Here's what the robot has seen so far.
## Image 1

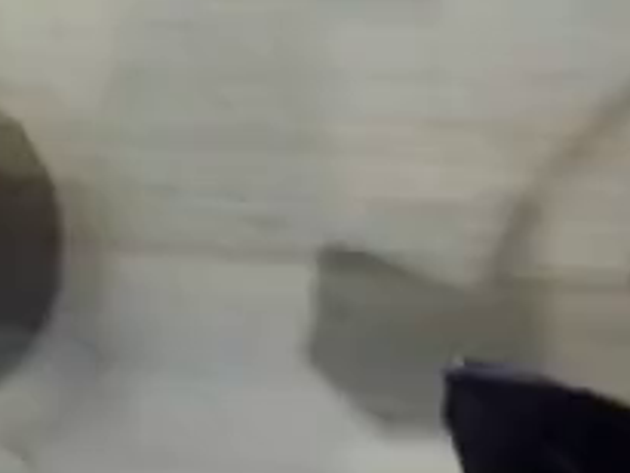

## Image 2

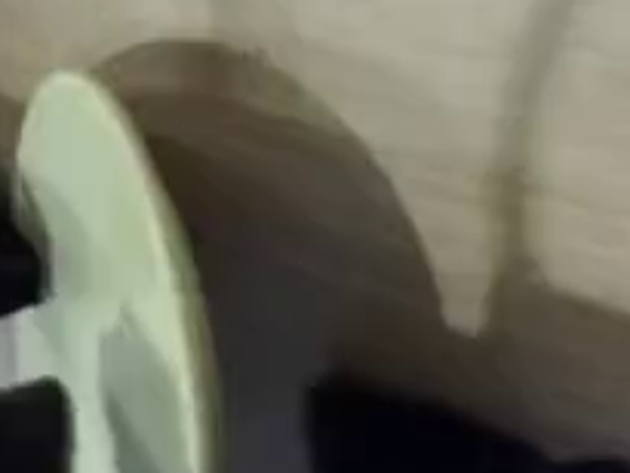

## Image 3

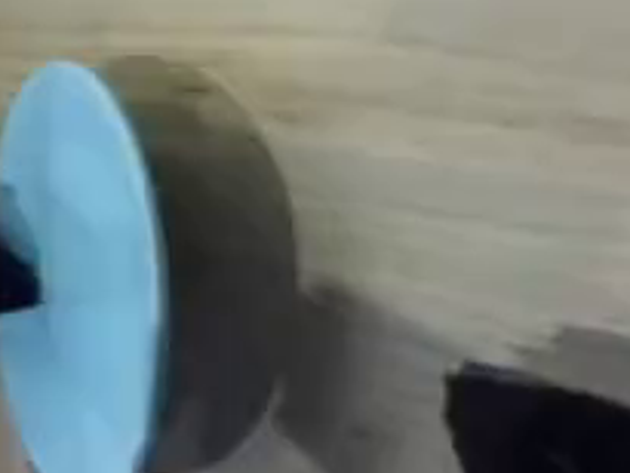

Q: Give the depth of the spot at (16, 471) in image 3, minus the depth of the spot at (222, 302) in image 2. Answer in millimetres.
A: 118 mm.
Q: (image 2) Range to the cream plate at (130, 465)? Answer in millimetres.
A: 187 mm.
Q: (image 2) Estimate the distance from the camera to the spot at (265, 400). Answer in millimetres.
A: 217 mm.
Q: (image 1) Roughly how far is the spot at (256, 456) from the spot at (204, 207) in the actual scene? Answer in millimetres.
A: 83 mm.
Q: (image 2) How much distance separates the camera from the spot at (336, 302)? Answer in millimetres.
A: 199 mm.
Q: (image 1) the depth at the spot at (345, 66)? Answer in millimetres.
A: 347 mm.
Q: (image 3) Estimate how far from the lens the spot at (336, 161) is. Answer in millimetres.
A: 264 mm.
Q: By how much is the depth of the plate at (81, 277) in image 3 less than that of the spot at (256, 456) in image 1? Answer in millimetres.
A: 81 mm.
